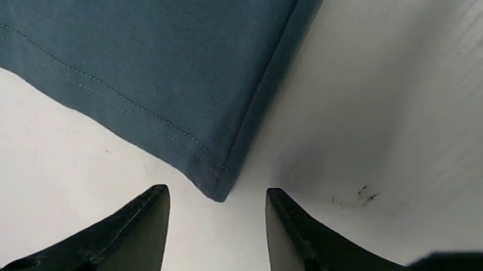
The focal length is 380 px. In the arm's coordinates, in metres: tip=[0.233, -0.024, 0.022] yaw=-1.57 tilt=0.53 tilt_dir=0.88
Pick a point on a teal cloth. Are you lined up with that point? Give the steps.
Teal cloth: pixel (160, 22)
Going straight down, the gripper lands at: (226, 182)
Error right in the picture ≈ -0.023 m
Error up in the picture ≈ 0.062 m
Picture right, in the arm's axes = (cos(yaw), sin(yaw)) = (cos(-1.57), sin(-1.57)) = (0.001, -1.000)
Picture up, in the arm's axes = (-sin(yaw), cos(yaw)) = (1.000, 0.001)
Move = error right * picture right + error up * picture up = -0.023 * (0.001, -1.000) + 0.062 * (1.000, 0.001) = (0.062, 0.023) m
Target = tip + move = (0.233, -0.024) + (0.062, 0.023) = (0.295, -0.001) m
Length of the move = sqrt(0.062^2 + 0.023^2) = 0.066 m
Lined up (within 0.02 m)? 0.066 >= 0.02, so no
